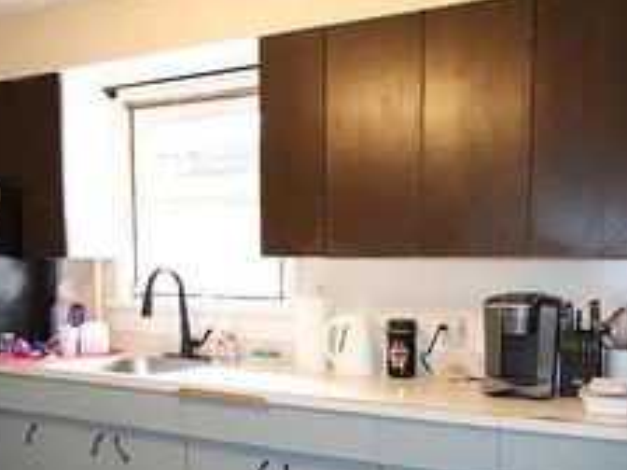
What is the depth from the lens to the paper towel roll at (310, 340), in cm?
251.4
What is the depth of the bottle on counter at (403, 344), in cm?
238.1
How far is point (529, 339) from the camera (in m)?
2.105
